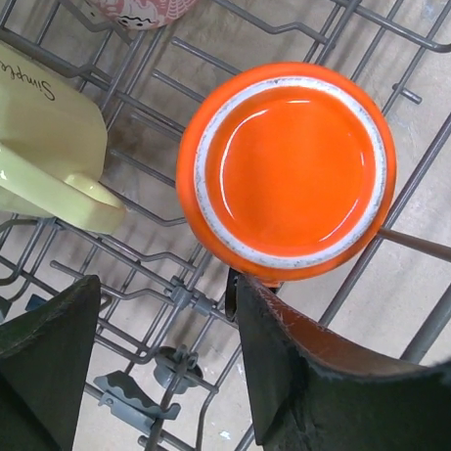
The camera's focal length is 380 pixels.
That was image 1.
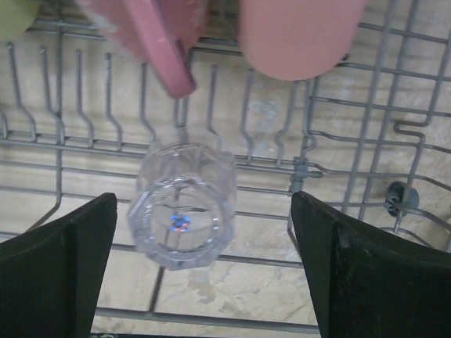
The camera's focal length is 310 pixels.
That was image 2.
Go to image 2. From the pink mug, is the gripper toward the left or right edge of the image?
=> left
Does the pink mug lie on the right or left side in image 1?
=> left
